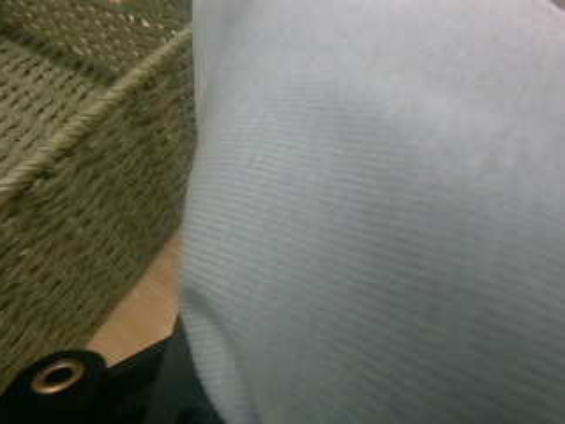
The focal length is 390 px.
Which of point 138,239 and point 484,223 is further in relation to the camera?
point 138,239

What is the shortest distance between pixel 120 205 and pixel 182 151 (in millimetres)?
46

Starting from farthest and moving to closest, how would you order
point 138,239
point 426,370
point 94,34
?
1. point 94,34
2. point 138,239
3. point 426,370

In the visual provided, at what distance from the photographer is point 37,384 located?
68 mm

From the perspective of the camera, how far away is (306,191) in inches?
2.36

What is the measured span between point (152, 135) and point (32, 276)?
7.5cm

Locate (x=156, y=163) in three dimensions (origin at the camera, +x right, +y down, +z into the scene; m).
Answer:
(-0.062, -0.024, 0.195)

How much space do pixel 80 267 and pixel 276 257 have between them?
0.494ft

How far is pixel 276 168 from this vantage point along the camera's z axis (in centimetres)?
6.3

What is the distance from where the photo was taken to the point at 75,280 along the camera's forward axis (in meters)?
0.180

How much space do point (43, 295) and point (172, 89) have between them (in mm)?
103

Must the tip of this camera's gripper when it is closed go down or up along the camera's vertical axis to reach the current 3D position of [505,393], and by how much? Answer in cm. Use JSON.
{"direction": "down", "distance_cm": 1.7}

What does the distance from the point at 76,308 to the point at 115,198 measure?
58 millimetres

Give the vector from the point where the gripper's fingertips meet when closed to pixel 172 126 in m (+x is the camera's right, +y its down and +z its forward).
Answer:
(-0.071, -0.048, 0.081)

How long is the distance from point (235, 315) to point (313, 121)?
0.033 meters

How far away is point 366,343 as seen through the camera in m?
0.053

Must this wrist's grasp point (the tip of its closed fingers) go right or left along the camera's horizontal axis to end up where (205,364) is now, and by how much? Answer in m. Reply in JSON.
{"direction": "left", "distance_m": 0.030}

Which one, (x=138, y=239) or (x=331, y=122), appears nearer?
(x=331, y=122)

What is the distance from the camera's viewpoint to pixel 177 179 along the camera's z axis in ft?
0.728

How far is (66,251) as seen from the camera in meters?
0.165

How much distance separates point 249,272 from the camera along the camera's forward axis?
0.061 metres

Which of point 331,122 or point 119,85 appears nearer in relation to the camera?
point 331,122

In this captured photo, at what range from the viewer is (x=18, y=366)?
17.2 cm

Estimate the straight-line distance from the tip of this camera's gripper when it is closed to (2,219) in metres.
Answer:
0.108

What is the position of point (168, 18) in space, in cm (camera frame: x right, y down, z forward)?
(-7.0, -12.0, 24.3)

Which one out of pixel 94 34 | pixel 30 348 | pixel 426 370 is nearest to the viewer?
pixel 426 370

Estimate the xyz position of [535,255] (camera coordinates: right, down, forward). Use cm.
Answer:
(3.3, 0.6, 4.8)
